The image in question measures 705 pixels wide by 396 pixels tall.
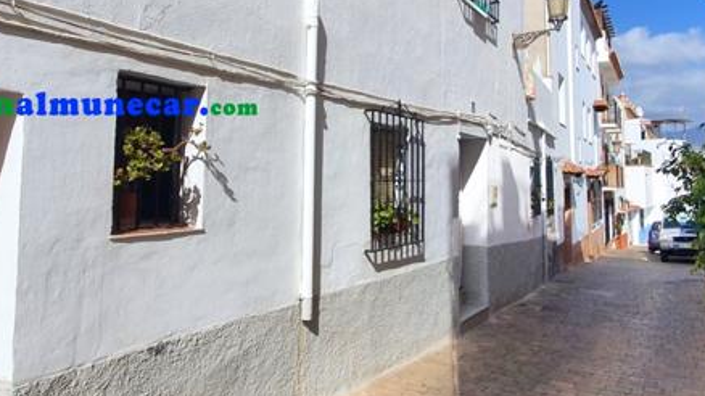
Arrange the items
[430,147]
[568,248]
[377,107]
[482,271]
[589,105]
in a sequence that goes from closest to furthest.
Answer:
1. [377,107]
2. [430,147]
3. [482,271]
4. [568,248]
5. [589,105]

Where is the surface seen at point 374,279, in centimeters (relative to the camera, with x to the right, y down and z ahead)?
(22, 79, 604)

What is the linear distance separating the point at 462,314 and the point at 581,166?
1132cm

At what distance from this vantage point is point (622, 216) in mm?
29103

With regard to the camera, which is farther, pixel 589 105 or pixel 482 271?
pixel 589 105

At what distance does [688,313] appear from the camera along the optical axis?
9.63m

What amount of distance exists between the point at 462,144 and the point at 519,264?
105 inches

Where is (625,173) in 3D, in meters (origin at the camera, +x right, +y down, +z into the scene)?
(14.94, -1.45, 32.82)

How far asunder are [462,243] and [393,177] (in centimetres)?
267

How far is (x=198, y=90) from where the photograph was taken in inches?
160

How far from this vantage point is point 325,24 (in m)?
5.28

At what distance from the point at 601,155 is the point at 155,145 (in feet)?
74.3

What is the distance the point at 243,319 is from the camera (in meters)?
4.41

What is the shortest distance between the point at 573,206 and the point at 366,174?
12.9 metres

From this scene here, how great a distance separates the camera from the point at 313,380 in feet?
17.1

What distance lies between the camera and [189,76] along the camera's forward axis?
3.94m

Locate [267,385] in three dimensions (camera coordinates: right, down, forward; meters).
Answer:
(-0.64, 1.40, 4.67)

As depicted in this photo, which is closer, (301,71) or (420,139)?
(301,71)

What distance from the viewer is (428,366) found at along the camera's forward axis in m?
6.63

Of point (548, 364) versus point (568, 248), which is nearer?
point (548, 364)

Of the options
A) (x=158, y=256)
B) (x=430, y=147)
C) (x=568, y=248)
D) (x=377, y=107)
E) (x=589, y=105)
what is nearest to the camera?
(x=158, y=256)

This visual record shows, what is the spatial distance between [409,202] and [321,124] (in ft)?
6.24

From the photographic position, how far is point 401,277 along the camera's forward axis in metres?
6.53
